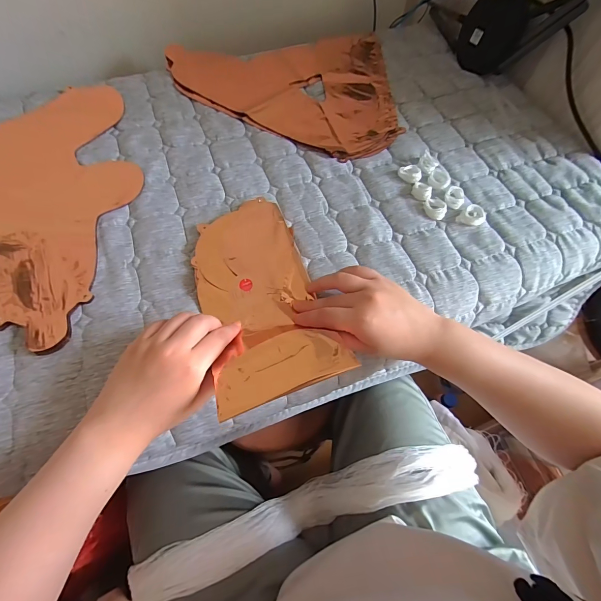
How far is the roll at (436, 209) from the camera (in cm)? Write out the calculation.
Edge pixels: (422, 207), (447, 207)
Real size ≈ 3.3 cm
Apparent size = 447 − 422 = 25 px
Focal length ≈ 320 px
Distance = focal length × real size / apparent size = 320 × 3.3 / 25 = 42.2 cm
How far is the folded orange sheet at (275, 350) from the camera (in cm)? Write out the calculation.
Edge pixels: (219, 217), (292, 393)
Real size ≈ 21.7 cm
Apparent size = √((292 − 219)² + (393 − 217)²) = 191 px
Distance = focal length × real size / apparent size = 320 × 21.7 / 191 = 36.4 cm
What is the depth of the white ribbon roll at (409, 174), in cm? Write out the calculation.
Edge pixels: (397, 174), (422, 174)
Real size ≈ 3.5 cm
Apparent size = 422 − 397 = 25 px
Distance = focal length × real size / apparent size = 320 × 3.5 / 25 = 44.8 cm
